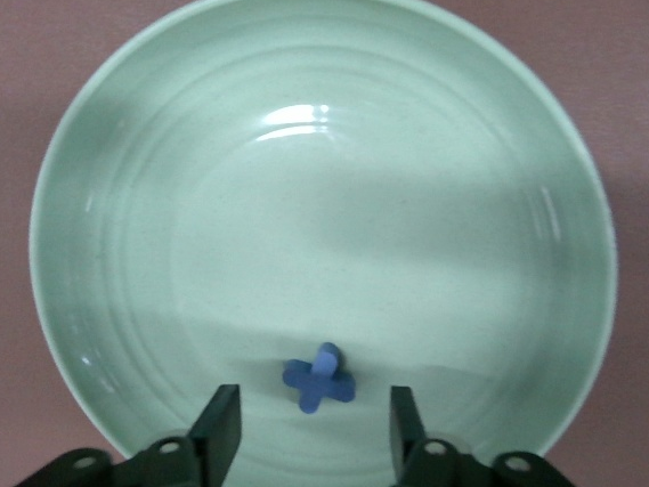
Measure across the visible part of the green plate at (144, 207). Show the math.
Physical span ≈ 19.5 cm
Opposite edges: (53, 355), (582, 142)
Span in the image = sqrt((582 - 53)^2 + (355 - 142)^2) = 570 px
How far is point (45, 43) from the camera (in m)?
0.162
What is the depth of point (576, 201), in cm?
13.8
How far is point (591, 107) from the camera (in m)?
0.153
